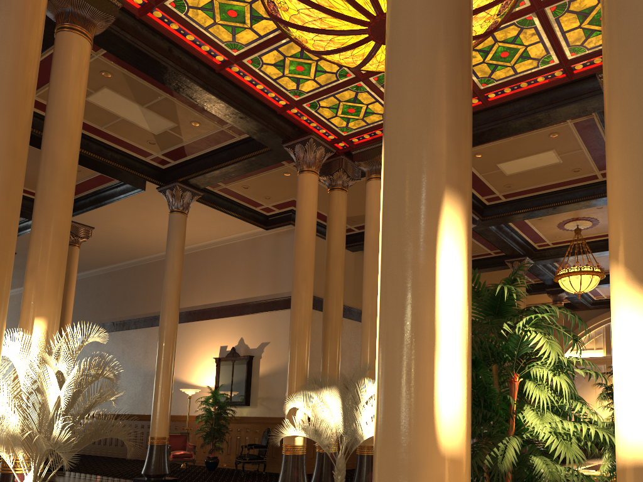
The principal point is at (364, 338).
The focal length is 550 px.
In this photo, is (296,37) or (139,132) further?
(139,132)

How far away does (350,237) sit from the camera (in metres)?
14.6

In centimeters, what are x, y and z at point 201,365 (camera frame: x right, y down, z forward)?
(-456, 77, 1527)

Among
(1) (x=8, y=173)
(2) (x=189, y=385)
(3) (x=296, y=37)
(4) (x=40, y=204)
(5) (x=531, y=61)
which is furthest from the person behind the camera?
(2) (x=189, y=385)

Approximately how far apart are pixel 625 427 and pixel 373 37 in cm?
591

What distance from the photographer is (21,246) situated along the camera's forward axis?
16.6 m

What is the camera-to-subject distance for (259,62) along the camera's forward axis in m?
7.54

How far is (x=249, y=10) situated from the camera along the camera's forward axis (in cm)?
658

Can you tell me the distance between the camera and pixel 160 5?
21.3 feet

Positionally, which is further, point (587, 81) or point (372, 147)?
point (372, 147)

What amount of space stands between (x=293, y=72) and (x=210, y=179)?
3.56m

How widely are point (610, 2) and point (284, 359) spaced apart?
1225 centimetres

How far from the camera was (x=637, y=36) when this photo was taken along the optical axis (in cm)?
160

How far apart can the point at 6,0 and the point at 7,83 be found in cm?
73

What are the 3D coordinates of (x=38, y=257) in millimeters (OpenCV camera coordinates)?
(-3234, -804, 5398)

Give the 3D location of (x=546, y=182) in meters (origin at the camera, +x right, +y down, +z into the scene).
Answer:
(3.70, -3.19, 11.22)

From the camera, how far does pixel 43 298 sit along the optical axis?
5.37 metres

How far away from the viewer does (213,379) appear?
1490cm

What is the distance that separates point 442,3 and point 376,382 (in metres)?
1.45

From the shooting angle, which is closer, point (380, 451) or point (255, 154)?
point (380, 451)

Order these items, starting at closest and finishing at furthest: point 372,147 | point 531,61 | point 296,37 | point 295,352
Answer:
point 296,37
point 531,61
point 295,352
point 372,147

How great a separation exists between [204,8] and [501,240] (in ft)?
30.3

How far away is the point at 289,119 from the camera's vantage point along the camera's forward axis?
8877 mm
